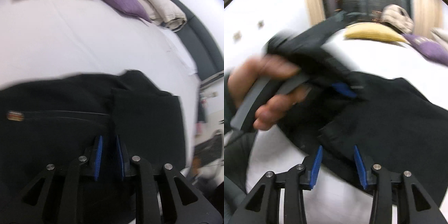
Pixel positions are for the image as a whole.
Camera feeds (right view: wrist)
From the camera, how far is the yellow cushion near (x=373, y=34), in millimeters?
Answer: Approximately 515 mm.
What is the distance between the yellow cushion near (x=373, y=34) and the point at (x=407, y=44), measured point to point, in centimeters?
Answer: Approximately 35.4 cm.
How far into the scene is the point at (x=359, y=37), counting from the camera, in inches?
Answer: Approximately 23.1 in.
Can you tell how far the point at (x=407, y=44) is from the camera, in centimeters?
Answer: Approximately 59.3 cm.
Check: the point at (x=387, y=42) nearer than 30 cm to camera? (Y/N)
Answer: N.
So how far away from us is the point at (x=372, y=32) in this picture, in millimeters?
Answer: Approximately 513 mm.
